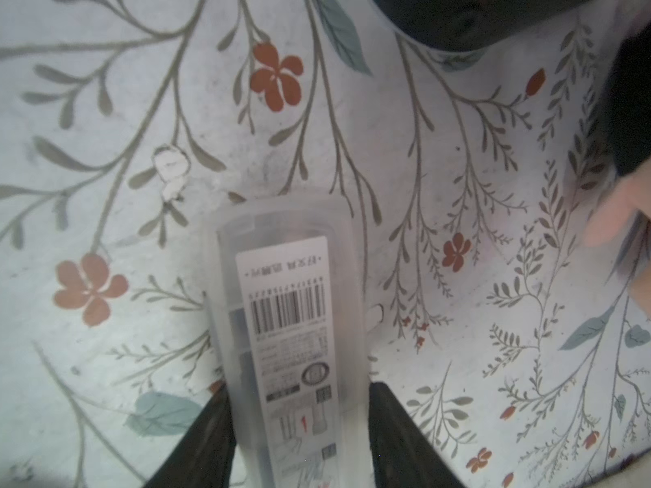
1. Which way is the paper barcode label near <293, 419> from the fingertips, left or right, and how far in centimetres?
left by 0.5 centimetres
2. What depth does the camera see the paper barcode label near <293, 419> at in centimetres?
8.2 centimetres
